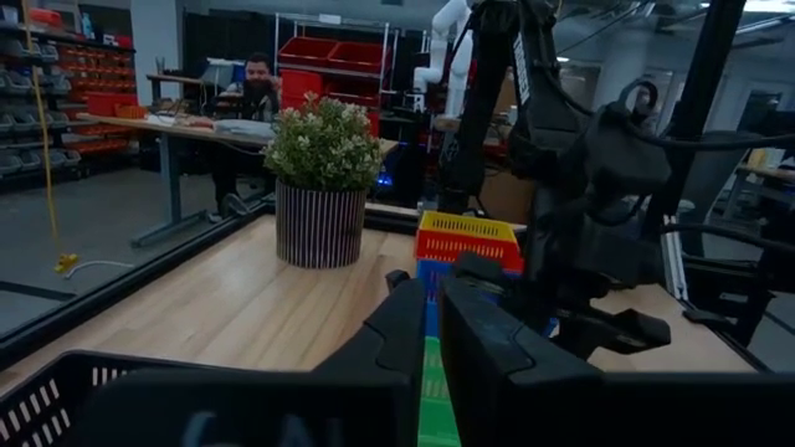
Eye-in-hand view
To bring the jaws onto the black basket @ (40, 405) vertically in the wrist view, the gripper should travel 14.9 centimetres down.
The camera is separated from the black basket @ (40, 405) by 26.9 centimetres.
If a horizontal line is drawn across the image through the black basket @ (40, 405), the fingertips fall above it.
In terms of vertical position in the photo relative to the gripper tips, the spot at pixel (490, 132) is further up.
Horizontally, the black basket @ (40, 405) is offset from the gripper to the left.
